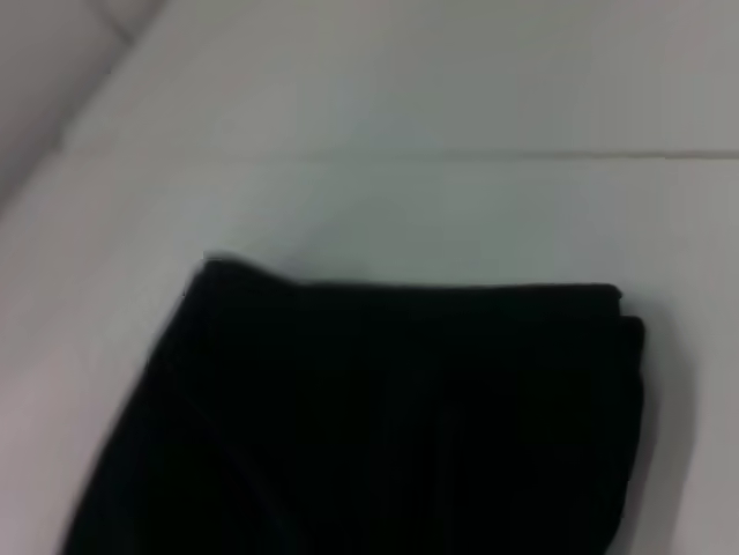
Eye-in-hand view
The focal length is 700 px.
Estimate depth: the point at (631, 61). [cm] Roughly is fine. Leave out the unit.
Answer:
42
Report the depth value at the point at (176, 84). [cm] Roughly is fine. Leave out the unit.
Answer:
77
Distance of the point at (35, 197) from the lens, in cm? Roughly is fine. Leave out the unit.
Answer:
78
So how far away from us is the point at (386, 90) in this picture, in cm? Roughly is fine. Leave out the unit.
Answer:
54
Is the point at (86, 73) set back farther from the camera than the point at (516, 189)? (Y/N)
Answer:
Y
Depth of the point at (30, 337) from the viewer, in cm? Roughly is fine. Leave out the unit.
Answer:
60
